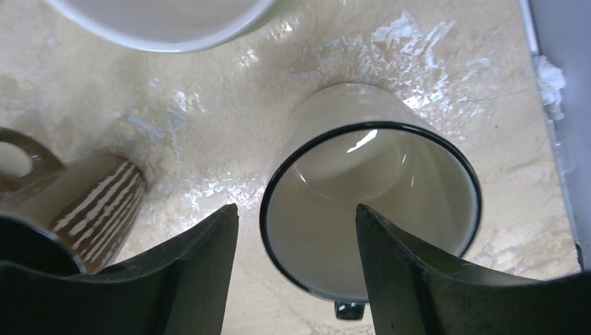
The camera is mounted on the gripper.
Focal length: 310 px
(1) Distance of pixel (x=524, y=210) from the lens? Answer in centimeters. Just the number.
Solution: 21.7
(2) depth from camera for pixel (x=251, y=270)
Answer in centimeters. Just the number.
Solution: 25.4
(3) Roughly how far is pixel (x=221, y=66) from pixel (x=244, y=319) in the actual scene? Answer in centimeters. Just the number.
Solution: 22.2
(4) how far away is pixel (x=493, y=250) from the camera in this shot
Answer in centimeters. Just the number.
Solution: 23.4
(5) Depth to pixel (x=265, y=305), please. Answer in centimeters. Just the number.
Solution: 27.2
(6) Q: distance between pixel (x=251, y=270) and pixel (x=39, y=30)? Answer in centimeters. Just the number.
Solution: 21.1
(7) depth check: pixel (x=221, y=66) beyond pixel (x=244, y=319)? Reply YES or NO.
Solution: NO
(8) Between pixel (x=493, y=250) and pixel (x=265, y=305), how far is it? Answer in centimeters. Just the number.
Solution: 19.2
